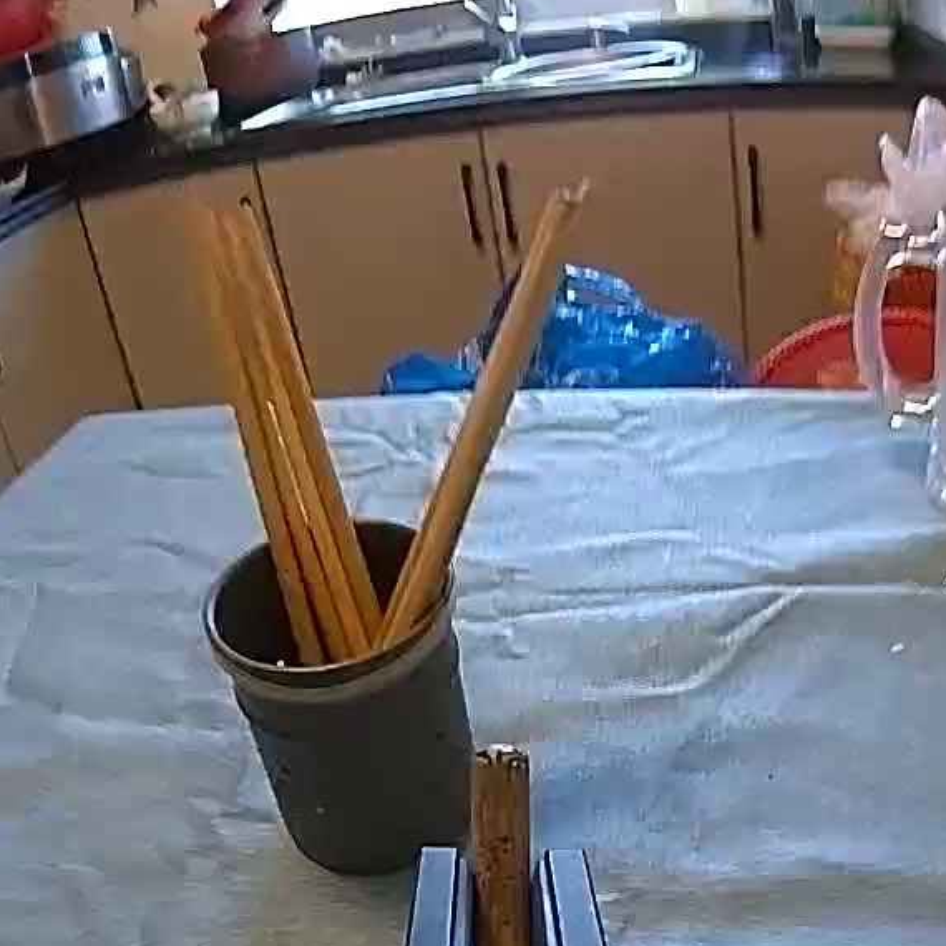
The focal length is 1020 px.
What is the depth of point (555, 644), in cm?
44.1
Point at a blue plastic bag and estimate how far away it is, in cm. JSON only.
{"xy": [654, 354], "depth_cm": 78.8}
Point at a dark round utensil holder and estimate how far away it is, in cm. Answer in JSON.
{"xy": [369, 744], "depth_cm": 31.4}
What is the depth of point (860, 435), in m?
0.56
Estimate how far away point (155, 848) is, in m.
0.37
